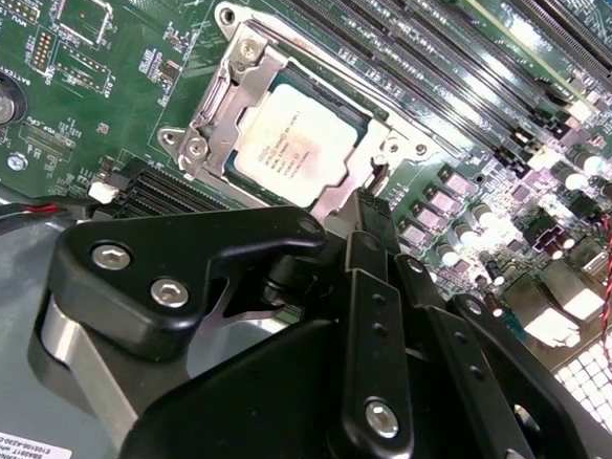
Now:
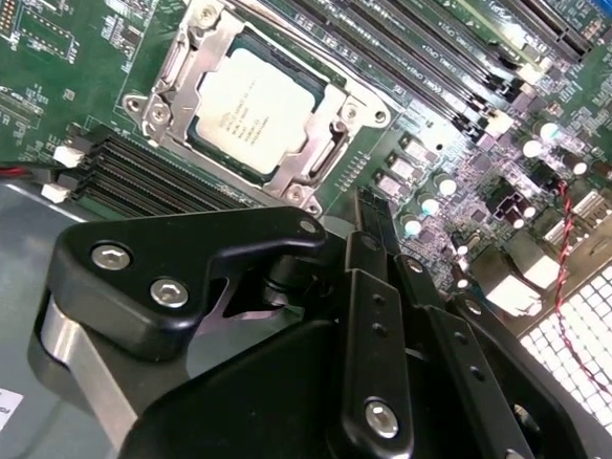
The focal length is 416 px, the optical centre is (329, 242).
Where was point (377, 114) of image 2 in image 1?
[418, 147]
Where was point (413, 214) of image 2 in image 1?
[449, 244]
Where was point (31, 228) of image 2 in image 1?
hidden
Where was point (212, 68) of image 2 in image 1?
[253, 103]
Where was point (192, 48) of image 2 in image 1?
[233, 83]
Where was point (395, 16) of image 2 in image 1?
[441, 50]
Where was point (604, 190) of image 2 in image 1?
out of view
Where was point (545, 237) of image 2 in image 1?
[583, 268]
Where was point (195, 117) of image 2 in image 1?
[233, 152]
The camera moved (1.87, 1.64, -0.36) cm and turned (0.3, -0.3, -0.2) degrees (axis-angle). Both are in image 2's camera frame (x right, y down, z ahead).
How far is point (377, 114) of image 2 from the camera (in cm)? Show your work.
Same point in image 1: (418, 147)
Lens distortion: small
With the camera's turn undone = (418, 147) rotated by (-0.3, 0.3, 0.2) degrees = (421, 149)
Parallax in x = 421 - 377 = 44 px
Pixels from centre = 421 - 329 = 92 px
Depth = (focal length * move right - pixels from centre * move ahead) / parallax = (416 * 1.87 - 92 * (-0.36)) / 44 = (777.92 - (-33.12)) / 44 = 811.04 / 44 = 18.4 cm
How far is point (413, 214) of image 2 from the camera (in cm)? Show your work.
Same point in image 1: (449, 244)
Lens distortion: small
With the camera's turn undone = (449, 244) rotated by (-0.3, 0.3, 0.2) degrees = (451, 247)
Parallax in x = 451 - 413 = 38 px
Pixels from centre = 451 - 329 = 122 px
Depth = (focal length * move right - pixels from centre * move ahead) / parallax = (416 * 1.87 - 122 * (-0.36)) / 38 = (777.92 - (-43.92)) / 38 = 821.84 / 38 = 21.6 cm
